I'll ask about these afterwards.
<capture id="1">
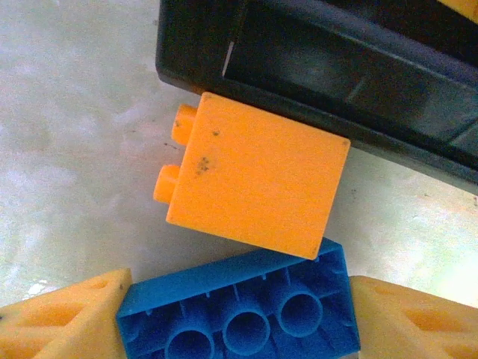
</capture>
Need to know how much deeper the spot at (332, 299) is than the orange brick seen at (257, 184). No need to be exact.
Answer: 2 cm.
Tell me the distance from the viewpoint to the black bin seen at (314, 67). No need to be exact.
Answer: 6 cm.
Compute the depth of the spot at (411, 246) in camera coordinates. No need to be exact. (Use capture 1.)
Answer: 11 cm.
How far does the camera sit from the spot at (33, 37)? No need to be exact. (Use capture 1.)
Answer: 9 cm.
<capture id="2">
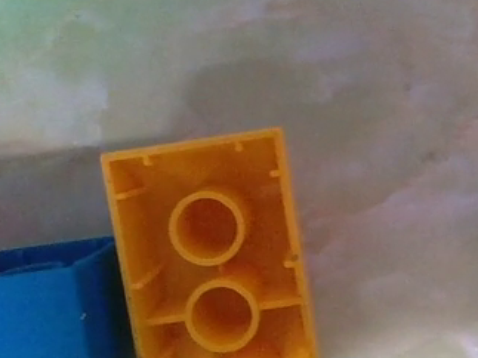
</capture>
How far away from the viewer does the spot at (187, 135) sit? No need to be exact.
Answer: 12 cm.
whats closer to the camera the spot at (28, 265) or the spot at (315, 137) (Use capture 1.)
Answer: The spot at (315, 137).
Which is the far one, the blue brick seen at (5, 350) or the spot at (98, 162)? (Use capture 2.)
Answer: The spot at (98, 162).
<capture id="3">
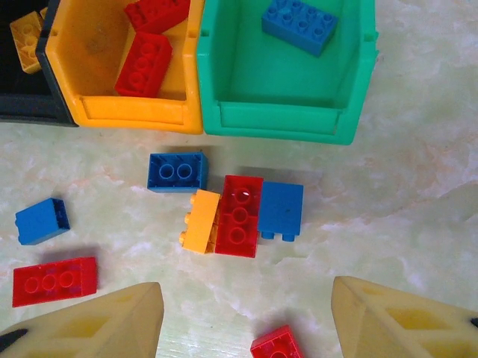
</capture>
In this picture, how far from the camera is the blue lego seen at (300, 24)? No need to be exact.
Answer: 26 cm.
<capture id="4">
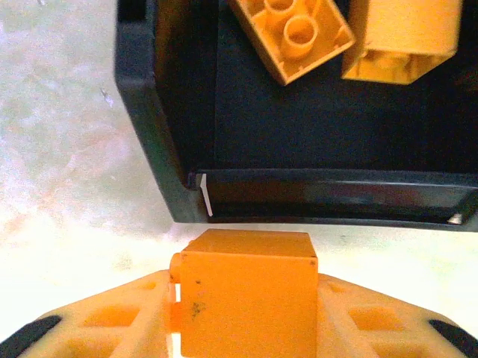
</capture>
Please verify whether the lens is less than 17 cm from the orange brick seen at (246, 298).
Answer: Yep.
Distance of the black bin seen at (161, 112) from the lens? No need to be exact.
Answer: 7 cm.
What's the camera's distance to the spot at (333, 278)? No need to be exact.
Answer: 9 cm.
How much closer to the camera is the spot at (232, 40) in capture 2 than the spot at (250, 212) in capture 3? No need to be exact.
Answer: 12 cm.
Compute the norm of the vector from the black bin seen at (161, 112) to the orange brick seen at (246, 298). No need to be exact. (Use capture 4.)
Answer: 5 cm.
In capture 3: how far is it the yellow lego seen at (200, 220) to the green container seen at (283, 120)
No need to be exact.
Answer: 10 cm.
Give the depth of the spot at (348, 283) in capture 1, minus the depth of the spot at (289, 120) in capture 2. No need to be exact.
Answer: -4 cm.
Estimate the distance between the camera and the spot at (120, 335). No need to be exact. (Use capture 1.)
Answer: 8 cm.
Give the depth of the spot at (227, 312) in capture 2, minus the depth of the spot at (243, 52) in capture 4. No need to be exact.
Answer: -3 cm.
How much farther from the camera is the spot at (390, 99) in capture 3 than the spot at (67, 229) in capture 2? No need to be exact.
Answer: 13 cm.
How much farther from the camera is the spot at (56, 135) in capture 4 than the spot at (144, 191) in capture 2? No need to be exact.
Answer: 4 cm.
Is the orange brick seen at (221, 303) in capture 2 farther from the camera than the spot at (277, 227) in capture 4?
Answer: Nope.
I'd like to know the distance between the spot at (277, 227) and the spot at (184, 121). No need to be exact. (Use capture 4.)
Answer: 7 cm.
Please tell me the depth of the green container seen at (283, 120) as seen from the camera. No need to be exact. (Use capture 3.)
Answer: 23 cm.
